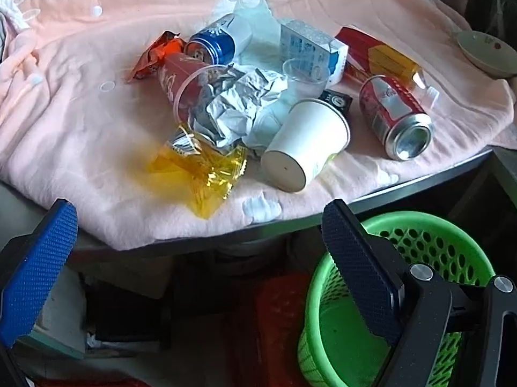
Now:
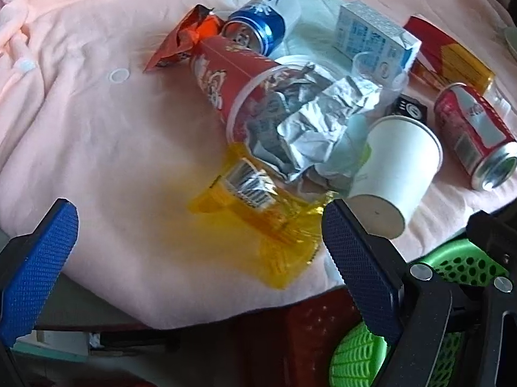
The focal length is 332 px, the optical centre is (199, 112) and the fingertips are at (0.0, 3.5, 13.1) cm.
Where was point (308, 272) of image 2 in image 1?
[226, 208]
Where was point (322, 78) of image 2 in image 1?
[238, 72]
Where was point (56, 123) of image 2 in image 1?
[58, 118]
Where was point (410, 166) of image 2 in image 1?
[313, 134]
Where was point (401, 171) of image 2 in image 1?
[302, 135]
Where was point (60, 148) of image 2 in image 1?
[60, 133]
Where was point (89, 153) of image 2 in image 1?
[81, 137]
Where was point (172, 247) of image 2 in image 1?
[134, 195]
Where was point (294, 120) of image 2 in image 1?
[218, 102]
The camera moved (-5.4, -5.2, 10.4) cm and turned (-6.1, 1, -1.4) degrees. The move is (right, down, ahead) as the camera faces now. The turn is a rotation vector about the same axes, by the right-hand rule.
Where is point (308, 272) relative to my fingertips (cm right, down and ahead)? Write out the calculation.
In image 1: (226, 208)
Lens distortion: too large to triangulate
Depth by eye: about 20.0 cm
Right of the camera: about 7.5 cm
Down from the camera: about 11.0 cm
Offset = (right, down, depth) - fingertips = (7.5, 11.0, 20.0) - (0.0, 3.5, 13.1) = (7.5, 7.5, 6.9) cm
Between the fingers? no
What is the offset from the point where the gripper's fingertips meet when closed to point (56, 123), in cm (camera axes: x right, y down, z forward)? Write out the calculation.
In image 1: (58, 118)
Lens distortion: small
Without the rotation = (58, 118) rotated by (6.1, -1, 1.4) degrees = (51, 79)
Disparity in y = 79 - 123 = -44 px
Pixels from centre = 79 - 112 = -33 px
Depth = (focal length * move down - pixels from centre * move ahead) / disparity = (332 * (-5.2) - (-33) * 10.4) / (-44) = (-1726.4 - (-343.2)) / (-44) = -1383.2 / (-44) = 31.4 cm
Right of the camera: about -14.5 cm
Down from the camera: about 1.2 cm
Offset = (right, down, depth) - fingertips = (-14.5, 1.2, 31.4) - (0.0, 3.5, 13.1) = (-14.5, -2.3, 18.3) cm
Between the fingers? no
